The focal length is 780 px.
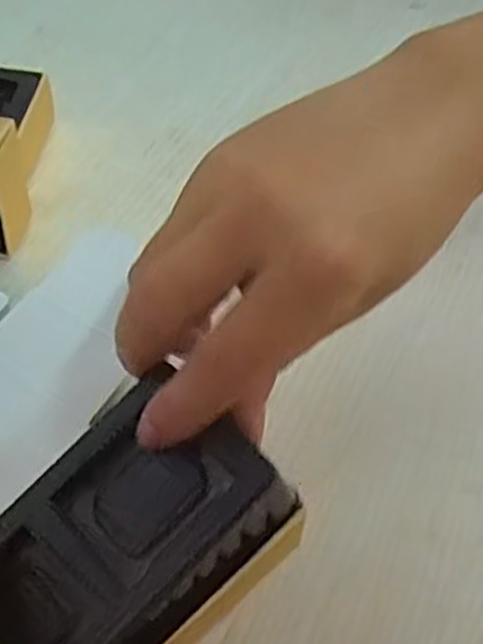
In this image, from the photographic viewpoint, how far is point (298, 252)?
0.178m

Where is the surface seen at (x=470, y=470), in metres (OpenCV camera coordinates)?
(0.085, 0.055, 0.300)

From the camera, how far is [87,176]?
377mm

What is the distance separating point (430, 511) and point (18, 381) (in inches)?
6.15

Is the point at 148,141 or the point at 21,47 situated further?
the point at 21,47

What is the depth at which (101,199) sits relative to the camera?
36.8 centimetres

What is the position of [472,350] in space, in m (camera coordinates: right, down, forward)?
(0.096, 0.011, 0.331)

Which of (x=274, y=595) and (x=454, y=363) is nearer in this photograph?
(x=274, y=595)

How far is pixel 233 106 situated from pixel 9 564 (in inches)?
10.53

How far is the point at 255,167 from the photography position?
19.0 centimetres

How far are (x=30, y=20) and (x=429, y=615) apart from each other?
36.9 cm

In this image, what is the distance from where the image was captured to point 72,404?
274 mm

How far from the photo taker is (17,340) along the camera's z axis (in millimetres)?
288

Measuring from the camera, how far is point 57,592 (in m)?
0.204

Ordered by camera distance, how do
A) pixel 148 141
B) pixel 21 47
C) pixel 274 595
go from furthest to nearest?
pixel 21 47
pixel 148 141
pixel 274 595

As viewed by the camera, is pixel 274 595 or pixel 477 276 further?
pixel 477 276

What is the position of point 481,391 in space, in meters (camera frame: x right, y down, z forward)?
(0.096, 0.027, 0.320)

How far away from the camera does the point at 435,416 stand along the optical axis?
1.022 feet

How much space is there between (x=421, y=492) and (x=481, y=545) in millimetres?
26

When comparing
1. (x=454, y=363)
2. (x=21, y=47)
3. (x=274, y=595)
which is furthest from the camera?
(x=21, y=47)

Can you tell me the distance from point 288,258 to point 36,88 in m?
0.243

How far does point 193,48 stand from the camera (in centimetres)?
42.6

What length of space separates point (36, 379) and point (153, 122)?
175 millimetres
